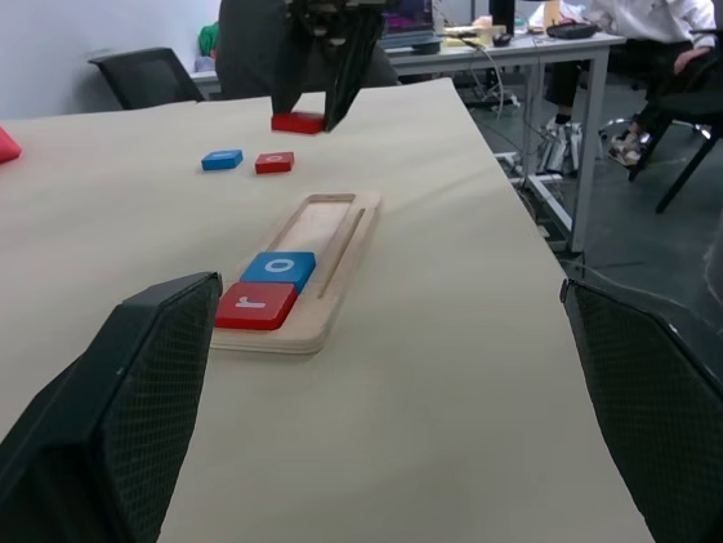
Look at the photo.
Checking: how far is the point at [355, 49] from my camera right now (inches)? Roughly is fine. It's roughly 11in from the lens.
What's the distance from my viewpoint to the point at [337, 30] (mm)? It's roughly 291mm from the lens.
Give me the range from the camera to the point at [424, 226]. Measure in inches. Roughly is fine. I'd estimate 12in.
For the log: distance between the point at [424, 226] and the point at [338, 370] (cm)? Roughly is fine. I'd say 13cm.
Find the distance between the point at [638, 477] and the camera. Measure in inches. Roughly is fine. The point at [638, 477] sits about 3in away.
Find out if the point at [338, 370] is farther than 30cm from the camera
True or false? false
